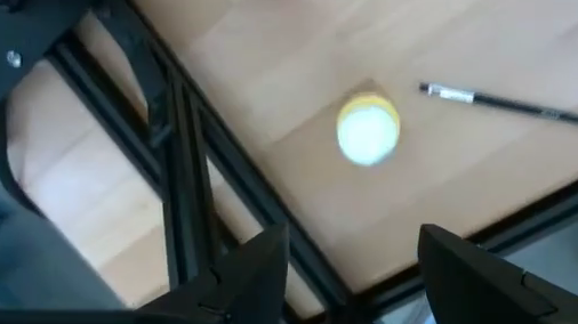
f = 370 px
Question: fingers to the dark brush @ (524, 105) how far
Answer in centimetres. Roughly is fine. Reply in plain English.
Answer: From the end effector fingertips to the dark brush @ (524, 105) it is 20 centimetres.

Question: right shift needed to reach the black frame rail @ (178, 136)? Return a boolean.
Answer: False

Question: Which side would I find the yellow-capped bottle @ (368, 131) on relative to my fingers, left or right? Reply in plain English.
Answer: With respect to the fingers, the yellow-capped bottle @ (368, 131) is located on the right.

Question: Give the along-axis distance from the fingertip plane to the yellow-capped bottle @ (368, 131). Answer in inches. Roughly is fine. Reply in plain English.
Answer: The axial distance from the jaws to the yellow-capped bottle @ (368, 131) is 3 inches.

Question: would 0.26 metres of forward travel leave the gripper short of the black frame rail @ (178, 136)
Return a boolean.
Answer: False

